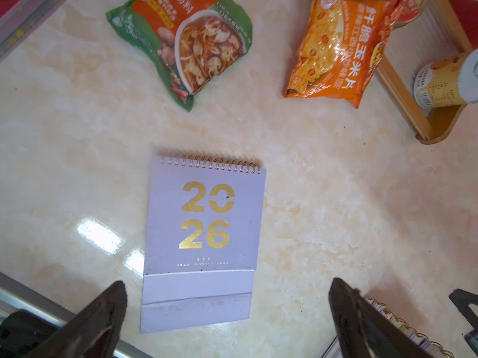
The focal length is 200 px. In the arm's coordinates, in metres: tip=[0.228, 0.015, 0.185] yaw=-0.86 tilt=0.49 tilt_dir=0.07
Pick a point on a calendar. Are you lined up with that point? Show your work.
Calendar: at (207, 193)
Where the gripper would land: (185, 208)
Offset right in the picture ≈ 0.029 m
Offset up in the picture ≈ 0.016 m
Picture right, in the arm's axes = (cos(yaw), sin(yaw)) = (cos(-0.86), sin(-0.86)) = (0.652, -0.758)
Picture up, in the arm's axes = (-sin(yaw), cos(yaw)) = (0.758, 0.652)
Move = offset right × picture right + offset up × picture up = 0.029 × (0.652, -0.758) + 0.016 × (0.758, 0.652) = (0.031, -0.012) m
Target = tip + move = (0.228, 0.015) + (0.031, -0.012) = (0.259, 0.003) m
Length of the move = √(0.031² + (-0.012)²) = 0.033 m
Lined up (within 0.02 m)? 0.033 ≥ 0.02, so no
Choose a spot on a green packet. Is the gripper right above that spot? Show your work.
Green packet: at (193, 36)
Where the gripper would land: (185, 208)
Offset right in the picture ≈ 0.012 m
Offset up in the picture ≈ 0.189 m
Picture right, in the arm's axes = (cos(yaw), sin(yaw)) = (cos(-0.86), sin(-0.86)) = (0.652, -0.758)
Picture up, in the arm's axes = (-sin(yaw), cos(yaw)) = (0.758, 0.652)
Move = offset right × picture right + offset up × picture up = 0.012 × (0.652, -0.758) + 0.189 × (0.758, 0.652) = (0.151, 0.114) m
Target = tip + move = (0.228, 0.015) + (0.151, 0.114) = (0.379, 0.129) m
Length of the move = √(0.151² + 0.114²) = 0.189 m
Lined up (within 0.02 m)? 0.189 ≥ 0.02, so no
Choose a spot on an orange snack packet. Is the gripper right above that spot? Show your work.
Orange snack packet: at (341, 51)
Where the gripper would land: (185, 208)
Offset right in the picture ≈ 0.193 m
Offset up in the picture ≈ 0.183 m
Picture right, in the arm's axes = (cos(yaw), sin(yaw)) = (cos(-0.86), sin(-0.86)) = (0.652, -0.758)
Picture up, in the arm's axes = (-sin(yaw), cos(yaw)) = (0.758, 0.652)
Move = offset right × picture right + offset up × picture up = 0.193 × (0.652, -0.758) + 0.183 × (0.758, 0.652) = (0.265, -0.027) m
Target = tip + move = (0.228, 0.015) + (0.265, -0.027) = (0.493, -0.012) m
Length of the move = √(0.265² + (-0.027)²) = 0.266 m
Lined up (within 0.02 m)? 0.266 ≥ 0.02, so no
